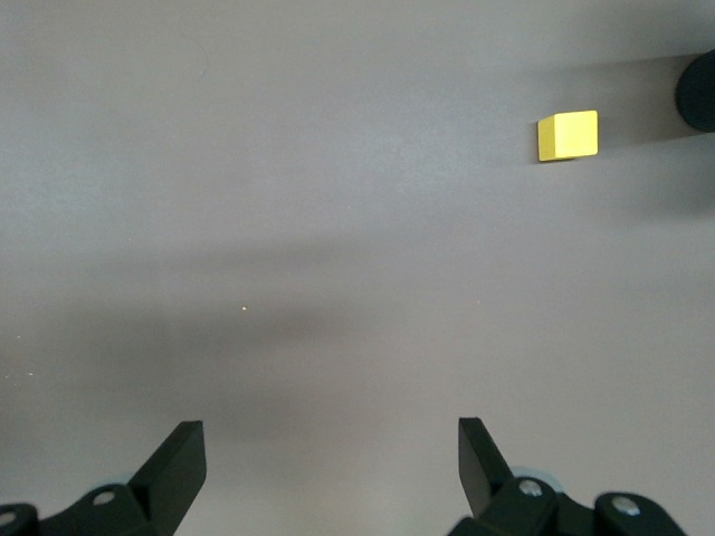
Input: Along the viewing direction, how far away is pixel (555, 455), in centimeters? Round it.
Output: 61cm
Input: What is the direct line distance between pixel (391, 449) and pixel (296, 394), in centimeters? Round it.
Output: 16cm
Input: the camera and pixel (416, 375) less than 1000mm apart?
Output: yes
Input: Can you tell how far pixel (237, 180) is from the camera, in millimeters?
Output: 552mm
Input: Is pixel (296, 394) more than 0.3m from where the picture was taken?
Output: yes
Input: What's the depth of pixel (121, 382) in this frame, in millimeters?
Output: 598mm
